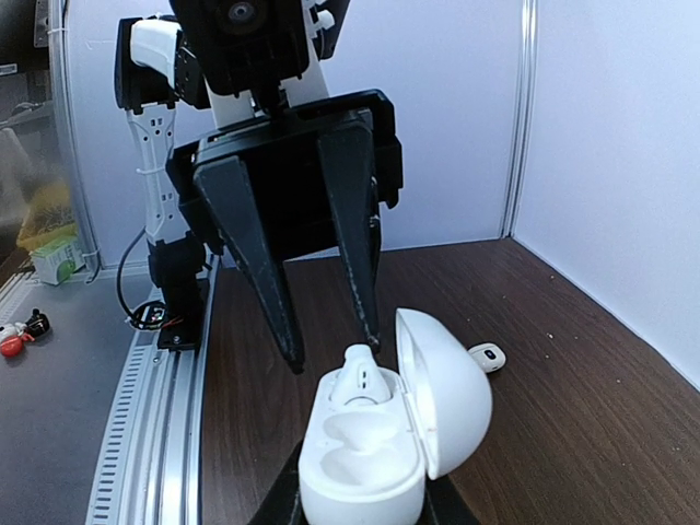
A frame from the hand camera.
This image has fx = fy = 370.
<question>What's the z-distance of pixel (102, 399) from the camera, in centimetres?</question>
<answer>39.7 cm</answer>
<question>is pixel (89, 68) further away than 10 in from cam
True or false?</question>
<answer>true</answer>
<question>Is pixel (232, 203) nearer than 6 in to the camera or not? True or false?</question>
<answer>true</answer>
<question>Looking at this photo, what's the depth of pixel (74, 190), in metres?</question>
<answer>0.608 m</answer>
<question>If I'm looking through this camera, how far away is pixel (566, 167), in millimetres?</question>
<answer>704 mm</answer>
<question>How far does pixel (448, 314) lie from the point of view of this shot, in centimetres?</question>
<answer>59.8 cm</answer>
